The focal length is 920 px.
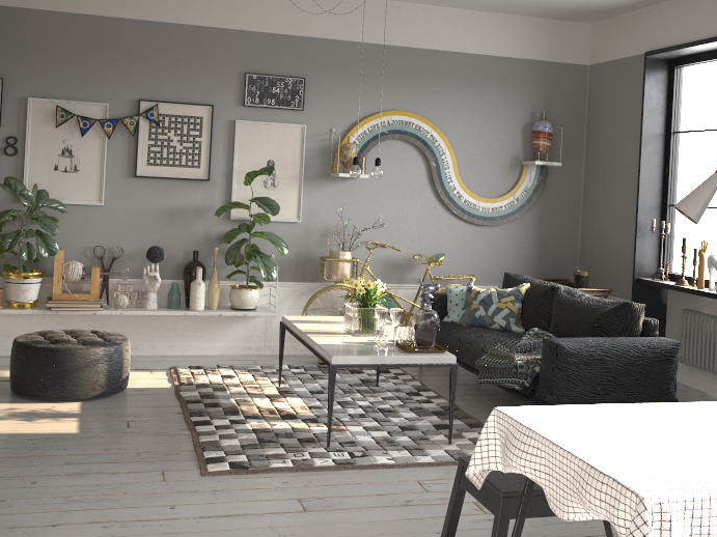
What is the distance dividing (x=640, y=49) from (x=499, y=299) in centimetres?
244

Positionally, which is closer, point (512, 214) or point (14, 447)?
point (14, 447)

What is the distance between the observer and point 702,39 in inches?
257

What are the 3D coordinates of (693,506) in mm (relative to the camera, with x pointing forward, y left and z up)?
(2061, -742, -525)

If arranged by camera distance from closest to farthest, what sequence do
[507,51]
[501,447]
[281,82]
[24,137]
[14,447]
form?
1. [501,447]
2. [14,447]
3. [24,137]
4. [281,82]
5. [507,51]

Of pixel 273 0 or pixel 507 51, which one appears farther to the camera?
pixel 507 51

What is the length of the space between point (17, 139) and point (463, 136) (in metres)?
3.61

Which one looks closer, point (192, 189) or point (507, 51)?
point (192, 189)

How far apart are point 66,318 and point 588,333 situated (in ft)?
12.9

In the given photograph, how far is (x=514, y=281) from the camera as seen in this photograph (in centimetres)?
713

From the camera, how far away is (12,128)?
22.7ft

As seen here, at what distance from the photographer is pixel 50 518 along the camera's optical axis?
390cm

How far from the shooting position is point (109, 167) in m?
7.15

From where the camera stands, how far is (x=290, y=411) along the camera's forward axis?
571 centimetres

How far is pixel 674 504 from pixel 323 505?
237 centimetres

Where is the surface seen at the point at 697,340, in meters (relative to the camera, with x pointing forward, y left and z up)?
(6.95, -2.57, -0.55)

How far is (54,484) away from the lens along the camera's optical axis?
4302 mm

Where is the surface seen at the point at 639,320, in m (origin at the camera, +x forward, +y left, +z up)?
(5.71, -1.75, -0.32)

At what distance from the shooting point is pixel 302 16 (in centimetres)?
742

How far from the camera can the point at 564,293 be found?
21.0 ft

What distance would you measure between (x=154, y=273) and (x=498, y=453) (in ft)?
15.7

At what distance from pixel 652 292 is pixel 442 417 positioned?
259cm

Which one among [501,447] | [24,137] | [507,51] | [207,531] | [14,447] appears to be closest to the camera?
[501,447]
